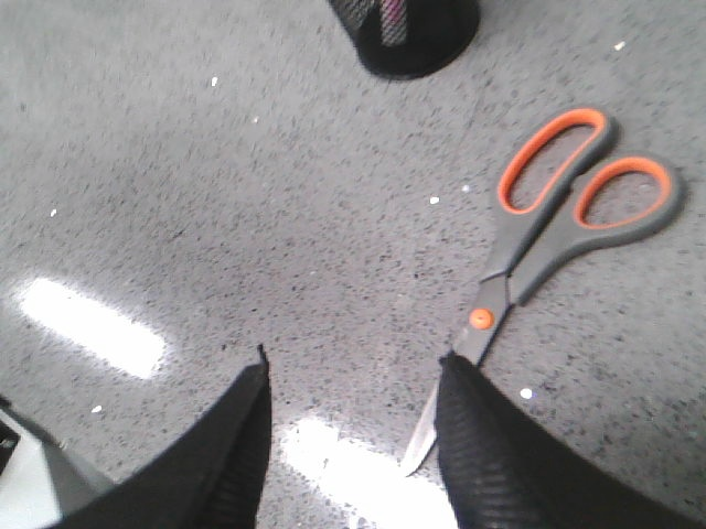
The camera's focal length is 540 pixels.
Query: Where along the depth axis is pixel 198,152, counting from the camera? Answer in mm. A rough figure will do. Digits only.
Result: 387
Query: How far away does pixel 356,433 sit from the point where this was shot? Answer in mm. A rough figure will do. Digits only.
Result: 267
Query: If I'm looking through this camera, how far away is pixel 501,71? Answer in mm. A rough figure will do. Digits only.
Result: 312
Query: Could you estimate how far pixel 430,206 is from the camera? Answer in mm. A rough figure will do. Digits only.
Result: 296
